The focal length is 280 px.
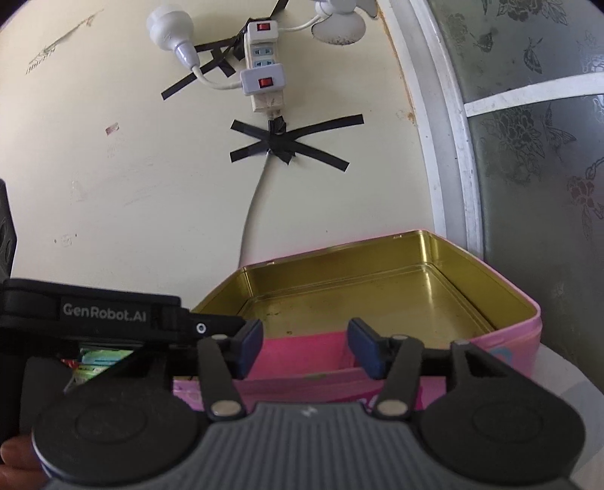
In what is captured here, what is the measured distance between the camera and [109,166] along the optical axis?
1.347ft

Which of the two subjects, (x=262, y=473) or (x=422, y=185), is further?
(x=422, y=185)

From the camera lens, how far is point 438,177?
1.440 ft

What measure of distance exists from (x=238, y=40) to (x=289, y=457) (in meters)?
0.521

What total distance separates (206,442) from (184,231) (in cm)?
47.0

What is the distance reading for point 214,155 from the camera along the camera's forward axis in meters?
0.432

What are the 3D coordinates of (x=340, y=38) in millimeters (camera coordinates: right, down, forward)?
(38, -281, 274)

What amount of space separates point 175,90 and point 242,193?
23.6 centimetres

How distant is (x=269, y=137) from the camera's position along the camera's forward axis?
1.402ft

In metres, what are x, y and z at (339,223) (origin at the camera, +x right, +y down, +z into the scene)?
(0.051, -0.062, 0.482)

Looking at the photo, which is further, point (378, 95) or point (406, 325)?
point (378, 95)

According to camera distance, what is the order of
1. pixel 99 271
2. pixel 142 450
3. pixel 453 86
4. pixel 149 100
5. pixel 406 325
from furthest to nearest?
1. pixel 99 271
2. pixel 149 100
3. pixel 453 86
4. pixel 406 325
5. pixel 142 450

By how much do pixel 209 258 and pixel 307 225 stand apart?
18.2 cm

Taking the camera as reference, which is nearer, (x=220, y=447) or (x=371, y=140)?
(x=220, y=447)

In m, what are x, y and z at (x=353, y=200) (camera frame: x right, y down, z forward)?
(0.076, -0.102, 0.475)

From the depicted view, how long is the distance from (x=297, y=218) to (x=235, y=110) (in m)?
0.218

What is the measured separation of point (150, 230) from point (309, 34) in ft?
1.516

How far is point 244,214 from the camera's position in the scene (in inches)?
18.21

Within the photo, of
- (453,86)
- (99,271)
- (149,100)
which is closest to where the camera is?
(453,86)

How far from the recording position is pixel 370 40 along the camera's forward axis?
0.397 metres

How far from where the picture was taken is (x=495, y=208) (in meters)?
0.376

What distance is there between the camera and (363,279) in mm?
442

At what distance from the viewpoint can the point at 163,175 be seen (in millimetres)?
430
